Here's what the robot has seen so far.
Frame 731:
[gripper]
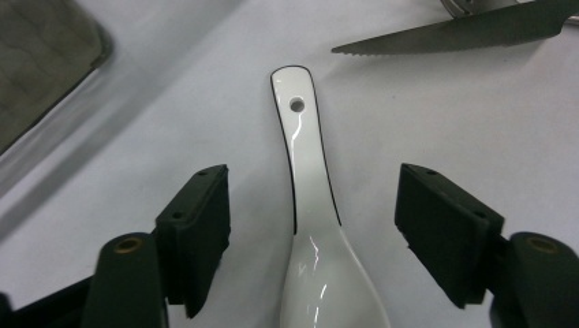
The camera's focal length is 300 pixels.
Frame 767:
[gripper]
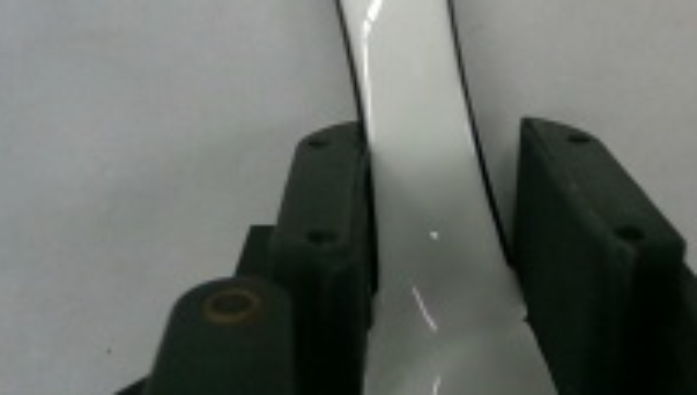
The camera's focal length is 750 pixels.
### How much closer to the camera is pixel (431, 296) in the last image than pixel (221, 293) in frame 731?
3.4 cm

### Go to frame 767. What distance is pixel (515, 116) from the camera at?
10.8 cm

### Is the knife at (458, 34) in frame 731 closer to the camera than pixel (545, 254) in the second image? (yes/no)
No

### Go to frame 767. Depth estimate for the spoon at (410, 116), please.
8.9 cm

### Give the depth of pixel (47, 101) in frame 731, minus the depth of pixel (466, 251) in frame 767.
2.4 cm

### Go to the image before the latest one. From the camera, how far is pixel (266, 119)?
12.8 cm

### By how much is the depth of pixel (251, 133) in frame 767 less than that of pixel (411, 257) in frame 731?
2.0 cm

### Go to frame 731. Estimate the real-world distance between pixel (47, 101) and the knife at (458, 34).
17.0 cm

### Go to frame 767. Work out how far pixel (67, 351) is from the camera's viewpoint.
11.2 cm

